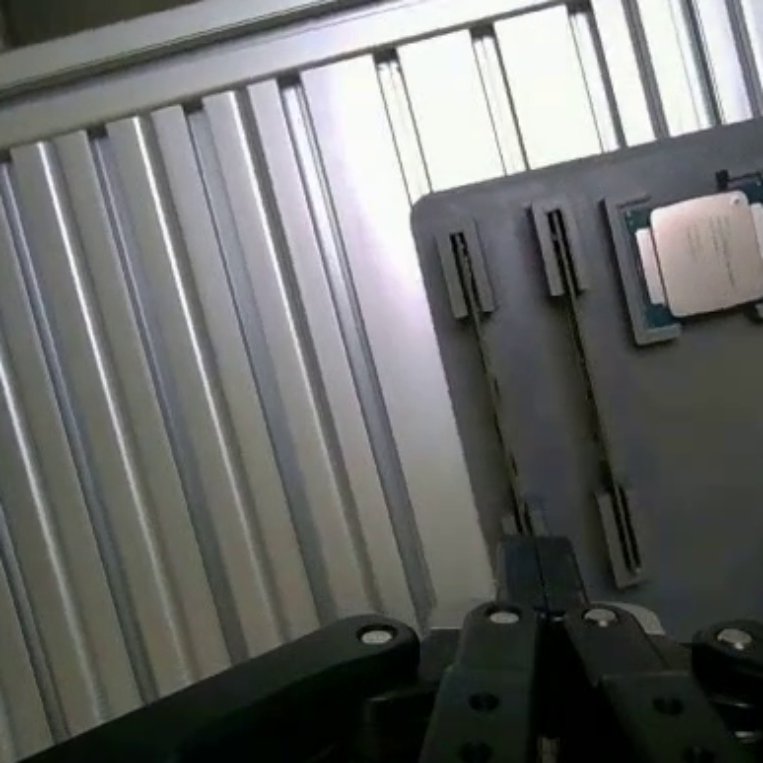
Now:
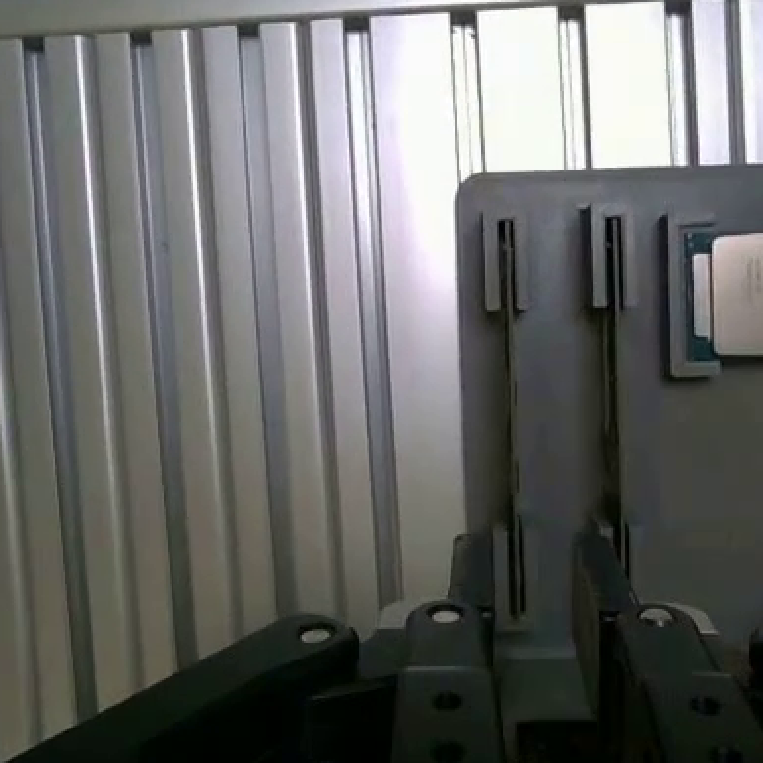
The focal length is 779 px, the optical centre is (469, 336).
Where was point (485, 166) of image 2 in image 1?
[432, 186]
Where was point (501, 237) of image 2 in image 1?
[456, 250]
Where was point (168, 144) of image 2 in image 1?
[140, 225]
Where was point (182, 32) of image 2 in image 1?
[133, 120]
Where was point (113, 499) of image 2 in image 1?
[153, 558]
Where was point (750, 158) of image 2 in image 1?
[672, 130]
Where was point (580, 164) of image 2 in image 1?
[518, 166]
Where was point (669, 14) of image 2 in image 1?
[572, 14]
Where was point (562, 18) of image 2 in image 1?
[476, 37]
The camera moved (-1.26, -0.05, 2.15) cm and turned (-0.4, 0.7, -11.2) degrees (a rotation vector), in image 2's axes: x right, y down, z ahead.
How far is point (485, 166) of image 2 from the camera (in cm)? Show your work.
Match in image 1: (432, 186)
Lens distortion: small
Without the rotation = (432, 186) rotated by (0.4, -0.7, 11.2) degrees = (453, 175)
Disparity in x = 453 - 485 = -32 px
Pixels from centre = 453 - 469 = -16 px
Depth = (focal length × move right - pixels from centre × move ahead) / disparity = (779 × (-1.26) - (-16) × 2.15) / (-32) = (-981.54 - (-34.4)) / (-32) = -947.14 / (-32) = 29.6 cm
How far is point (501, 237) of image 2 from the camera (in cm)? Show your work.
Match in image 1: (456, 250)
Lens distortion: small
Without the rotation = (456, 250) rotated by (0.4, -0.7, 11.2) degrees = (464, 243)
Disparity in x = 464 - 501 = -37 px
Pixels from centre = 464 - 469 = -5 px
Depth = (focal length × move right - pixels from centre × move ahead) / disparity = (779 × (-1.26) - (-5) × 2.15) / (-37) = (-981.54 - (-10.75)) / (-37) = -970.79 / (-37) = 26.2 cm
